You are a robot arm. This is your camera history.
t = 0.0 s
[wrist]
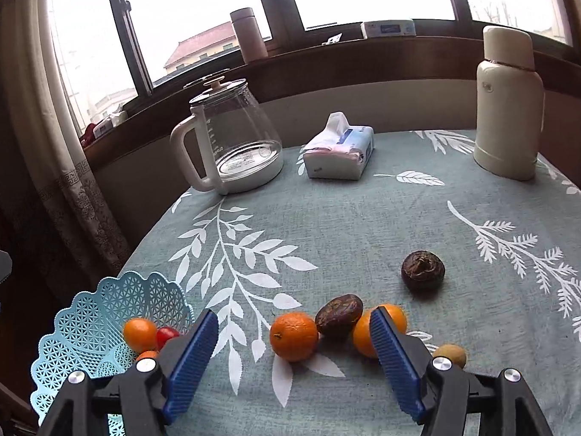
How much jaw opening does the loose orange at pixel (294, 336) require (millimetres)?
38 mm
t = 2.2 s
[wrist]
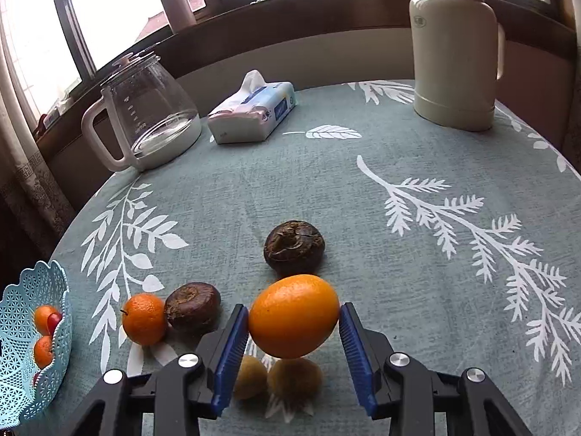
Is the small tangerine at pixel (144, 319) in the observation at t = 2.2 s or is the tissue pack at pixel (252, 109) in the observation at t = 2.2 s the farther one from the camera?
The tissue pack
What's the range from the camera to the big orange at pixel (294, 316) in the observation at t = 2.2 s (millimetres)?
109 mm
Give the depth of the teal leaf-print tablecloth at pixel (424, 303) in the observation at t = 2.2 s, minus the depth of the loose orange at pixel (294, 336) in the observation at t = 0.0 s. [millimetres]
-43 mm
